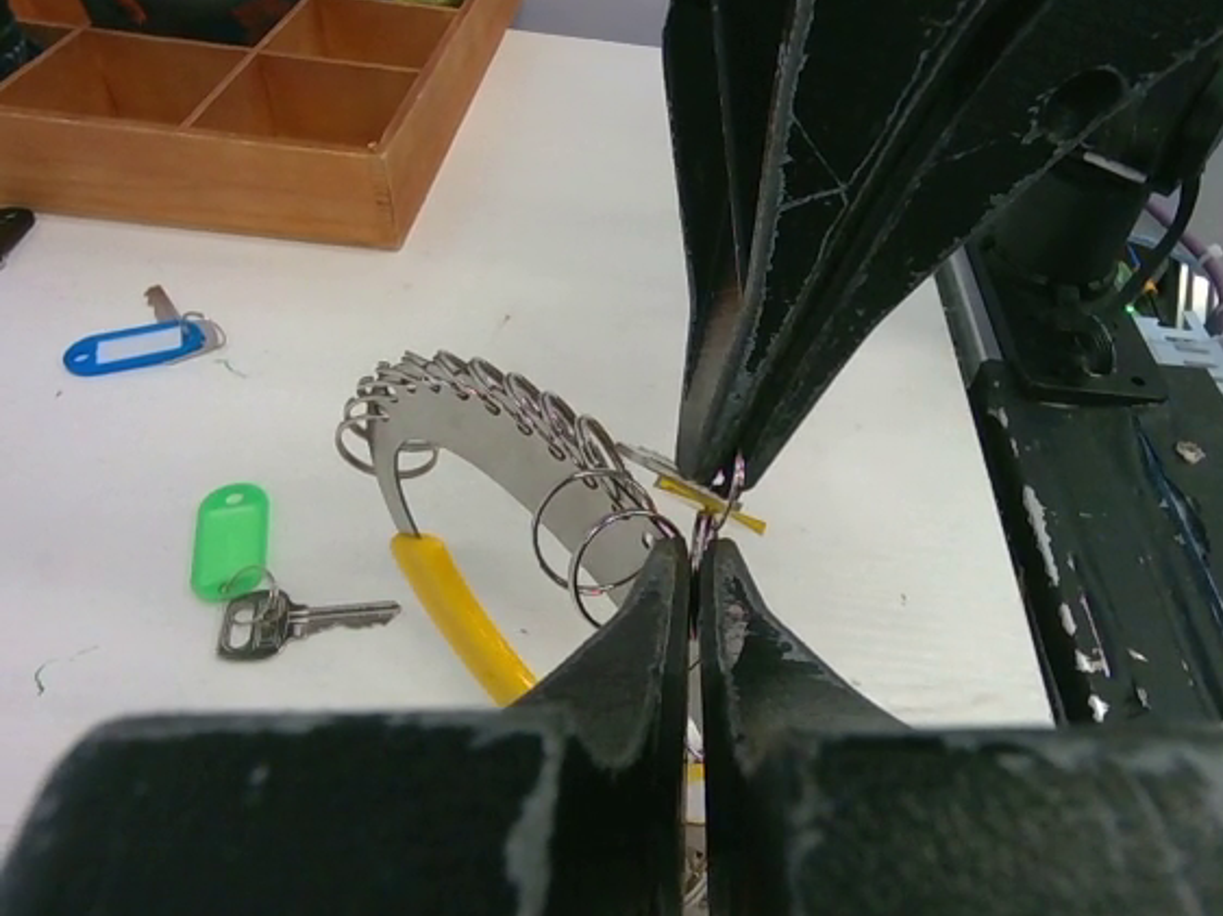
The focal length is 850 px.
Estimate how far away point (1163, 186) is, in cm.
36.1
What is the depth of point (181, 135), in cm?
35.6
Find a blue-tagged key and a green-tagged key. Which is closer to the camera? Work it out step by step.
Blue-tagged key: at (131, 342), depth ≈ 33.5 cm
Green-tagged key: at (229, 545), depth ≈ 27.6 cm
Depths: 27.6 < 33.5
Closer: green-tagged key
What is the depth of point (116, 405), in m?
0.315
